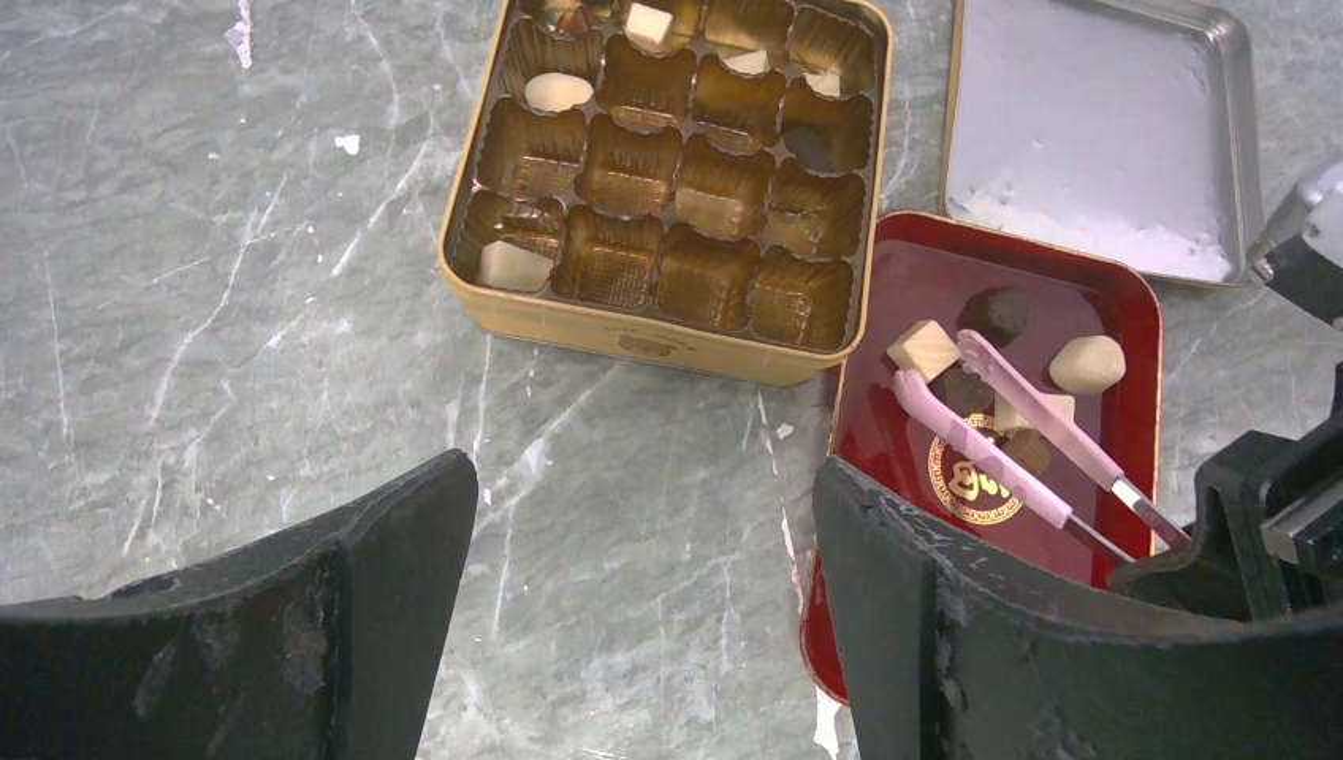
The gold tin at pixel <634, 336> is the target; the vertical direction the tweezers at pixel <990, 458> needs to travel in the image is up.
In the photo, the gold tin at pixel <634, 336> appears, relative to the tweezers at pixel <990, 458>, more to the left.
From the camera's view, relative to the tan cube at pixel <920, 347>, the gold tin at pixel <634, 336> is on the left.
